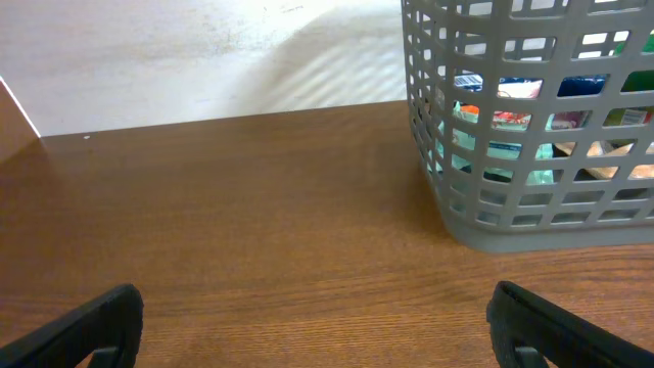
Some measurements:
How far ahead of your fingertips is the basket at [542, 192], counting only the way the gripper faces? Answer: Approximately 160 millimetres.
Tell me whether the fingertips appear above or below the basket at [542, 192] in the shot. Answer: Below.
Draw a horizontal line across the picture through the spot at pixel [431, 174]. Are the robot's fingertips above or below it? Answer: Below.
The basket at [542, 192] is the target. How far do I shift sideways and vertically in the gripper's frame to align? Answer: Right: 169 millimetres, then down: 47 millimetres.
